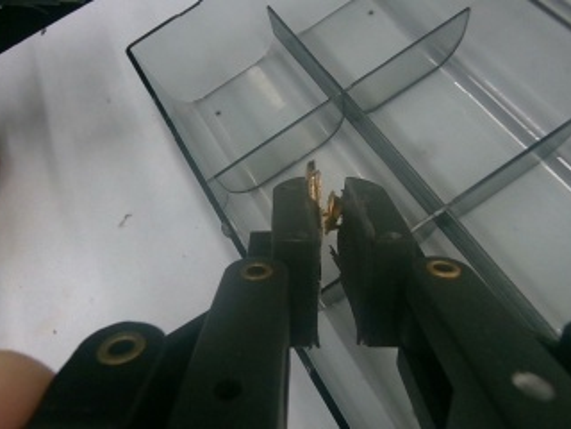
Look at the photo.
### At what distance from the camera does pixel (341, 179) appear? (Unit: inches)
about 6.4 in

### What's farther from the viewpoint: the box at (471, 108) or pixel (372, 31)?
pixel (372, 31)

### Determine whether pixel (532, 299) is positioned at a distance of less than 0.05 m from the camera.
no

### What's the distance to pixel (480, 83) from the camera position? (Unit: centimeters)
about 15.9 cm

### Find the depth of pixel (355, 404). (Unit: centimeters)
about 13.4 cm

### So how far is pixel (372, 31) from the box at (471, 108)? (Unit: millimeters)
about 62 mm

